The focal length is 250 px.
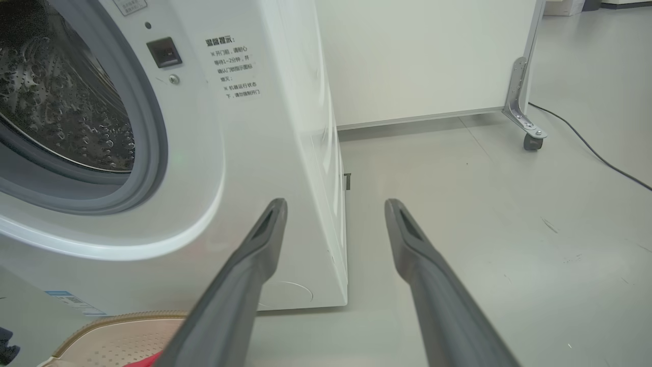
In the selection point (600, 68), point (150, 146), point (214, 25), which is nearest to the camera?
point (214, 25)

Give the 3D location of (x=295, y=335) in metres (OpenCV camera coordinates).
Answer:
(-0.056, 0.238, 0.452)

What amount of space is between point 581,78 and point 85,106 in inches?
67.40

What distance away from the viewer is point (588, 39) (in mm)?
1397

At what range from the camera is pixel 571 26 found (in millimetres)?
1677

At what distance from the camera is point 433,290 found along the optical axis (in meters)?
0.067

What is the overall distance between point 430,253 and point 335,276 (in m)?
0.315

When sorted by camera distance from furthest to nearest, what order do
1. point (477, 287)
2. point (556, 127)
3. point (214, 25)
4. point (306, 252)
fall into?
1. point (556, 127)
2. point (477, 287)
3. point (306, 252)
4. point (214, 25)

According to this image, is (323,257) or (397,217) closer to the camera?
(397,217)

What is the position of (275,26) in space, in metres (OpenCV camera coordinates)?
(-0.038, -0.133, 0.184)

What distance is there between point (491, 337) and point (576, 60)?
1800 mm

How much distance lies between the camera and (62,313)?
1.874 ft

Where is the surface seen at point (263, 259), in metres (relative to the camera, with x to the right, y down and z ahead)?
(-0.021, 0.018, 0.083)

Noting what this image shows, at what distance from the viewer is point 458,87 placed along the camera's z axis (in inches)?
30.04

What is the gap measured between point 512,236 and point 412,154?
1.289 ft

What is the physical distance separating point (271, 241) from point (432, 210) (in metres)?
0.598

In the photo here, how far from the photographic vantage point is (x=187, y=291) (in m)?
0.413

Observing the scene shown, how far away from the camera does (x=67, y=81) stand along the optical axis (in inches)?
18.92

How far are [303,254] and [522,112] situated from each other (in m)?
0.874

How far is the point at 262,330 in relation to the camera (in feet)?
1.542

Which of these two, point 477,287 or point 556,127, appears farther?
point 556,127

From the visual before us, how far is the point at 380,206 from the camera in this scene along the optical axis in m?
0.658

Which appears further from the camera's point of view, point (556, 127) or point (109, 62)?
point (556, 127)
